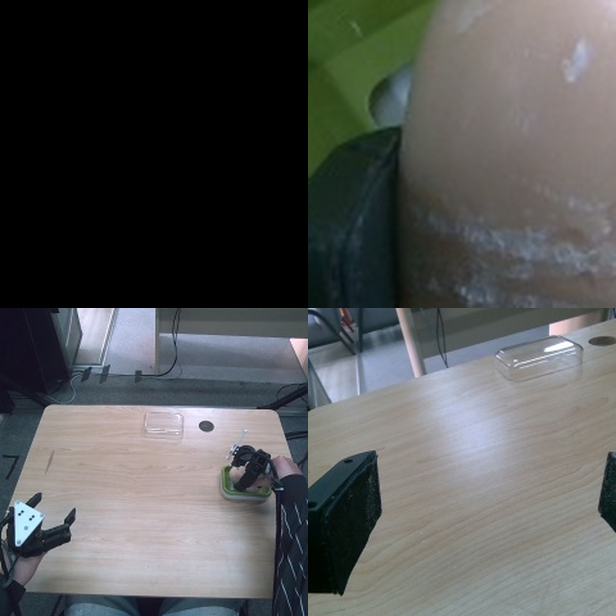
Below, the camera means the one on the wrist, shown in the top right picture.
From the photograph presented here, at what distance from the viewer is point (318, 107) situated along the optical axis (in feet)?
0.38

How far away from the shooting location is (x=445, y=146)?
3.14 inches

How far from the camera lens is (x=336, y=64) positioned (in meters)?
0.12

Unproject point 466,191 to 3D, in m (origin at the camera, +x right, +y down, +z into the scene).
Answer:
(0.001, 0.004, 0.078)

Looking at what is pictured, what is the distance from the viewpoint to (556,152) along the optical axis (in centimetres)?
7.2

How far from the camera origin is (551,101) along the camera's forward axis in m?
0.07

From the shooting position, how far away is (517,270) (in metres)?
0.08

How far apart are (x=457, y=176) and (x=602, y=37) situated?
2.4 centimetres

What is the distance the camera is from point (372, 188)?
0.08 meters

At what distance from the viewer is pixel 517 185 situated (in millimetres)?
75

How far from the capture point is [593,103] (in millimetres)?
71

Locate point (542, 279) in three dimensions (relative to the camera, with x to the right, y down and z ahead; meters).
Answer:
(0.009, 0.015, 0.076)

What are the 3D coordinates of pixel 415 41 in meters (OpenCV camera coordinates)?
(-0.008, -0.020, 0.118)
